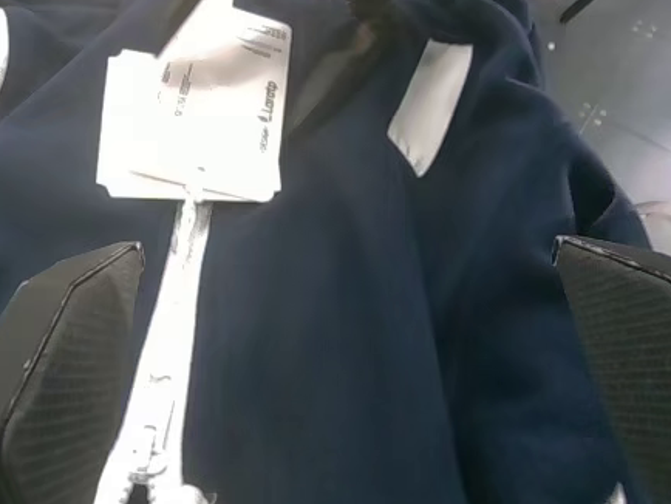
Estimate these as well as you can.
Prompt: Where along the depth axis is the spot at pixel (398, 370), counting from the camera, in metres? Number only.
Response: 0.198

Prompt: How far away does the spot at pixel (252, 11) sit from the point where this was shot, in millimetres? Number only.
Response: 269

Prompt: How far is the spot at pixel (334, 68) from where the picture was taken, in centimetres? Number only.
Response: 25.6

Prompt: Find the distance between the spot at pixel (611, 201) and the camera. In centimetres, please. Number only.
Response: 23.9

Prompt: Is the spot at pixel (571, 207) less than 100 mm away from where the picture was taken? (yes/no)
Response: No.

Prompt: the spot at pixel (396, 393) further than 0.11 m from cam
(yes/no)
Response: Yes.

